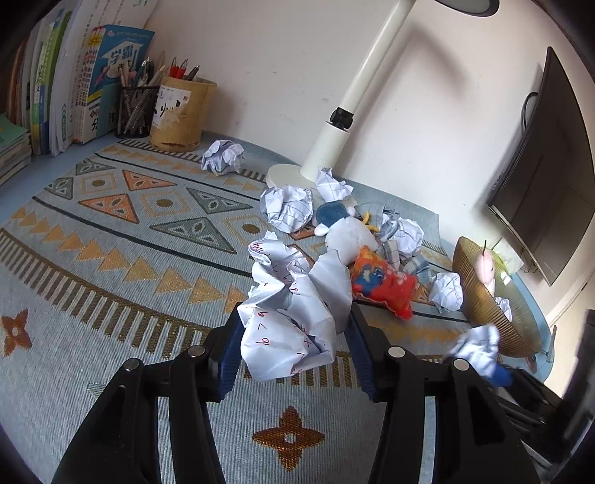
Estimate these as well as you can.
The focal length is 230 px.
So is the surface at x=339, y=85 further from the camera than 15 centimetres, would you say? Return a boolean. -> true
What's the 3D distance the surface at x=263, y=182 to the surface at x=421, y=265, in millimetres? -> Approximately 246 millimetres.
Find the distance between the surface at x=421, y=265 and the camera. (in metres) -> Close to 0.249 metres.
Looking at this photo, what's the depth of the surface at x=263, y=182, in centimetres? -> Somewhere near 32.7 centimetres.
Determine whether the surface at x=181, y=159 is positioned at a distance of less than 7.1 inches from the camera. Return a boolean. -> false
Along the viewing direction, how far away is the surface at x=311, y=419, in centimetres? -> Roughly 11.3 centimetres.
